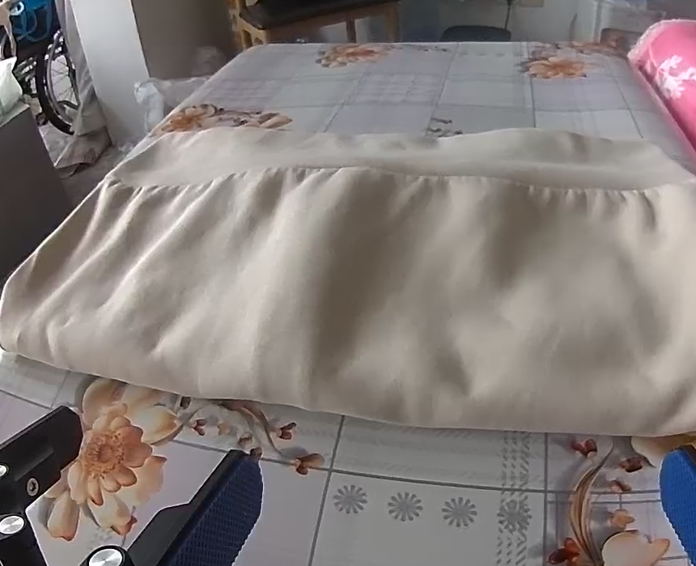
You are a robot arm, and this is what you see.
What's the camera depth reading for the spot at column 644, row 161? Reply in plain English. Answer: From the viewpoint of this photo, the spot at column 644, row 161 is 31 cm away.
What's the camera depth reading for the spot at column 518, row 410? Reply in plain English. Answer: From the viewpoint of this photo, the spot at column 518, row 410 is 21 cm away.
What's the camera depth reading for the spot at column 672, row 384? Reply in plain English. Answer: From the viewpoint of this photo, the spot at column 672, row 384 is 19 cm away.
What's the camera depth reading for the spot at column 654, row 14? Reply in plain English. Answer: From the viewpoint of this photo, the spot at column 654, row 14 is 126 cm away.
